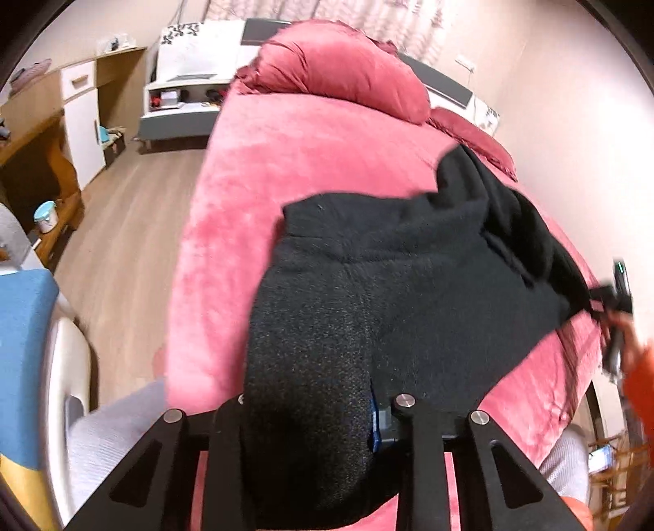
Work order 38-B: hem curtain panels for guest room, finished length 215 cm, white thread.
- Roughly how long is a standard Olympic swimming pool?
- A standard Olympic swimming pool is 50 metres long.
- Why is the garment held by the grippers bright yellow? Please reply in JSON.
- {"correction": "The garment is not bright yellow; it is black or very dark grey."}
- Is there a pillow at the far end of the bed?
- Yes, there is a pink pillow at the far end of the bed.
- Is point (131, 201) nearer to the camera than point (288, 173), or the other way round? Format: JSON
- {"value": "point (288, 173)"}
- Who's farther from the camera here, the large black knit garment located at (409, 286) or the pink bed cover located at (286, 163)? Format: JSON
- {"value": "pink bed cover"}
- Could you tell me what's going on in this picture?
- Black grippers hold a dark garment over a bed with a pink cover in a bedroom with a wood-look floor.
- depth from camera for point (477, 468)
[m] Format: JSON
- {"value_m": 0.043}
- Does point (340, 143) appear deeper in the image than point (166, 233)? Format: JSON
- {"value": false}
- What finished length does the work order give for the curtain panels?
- The work order gives a finished length of 215 cm.
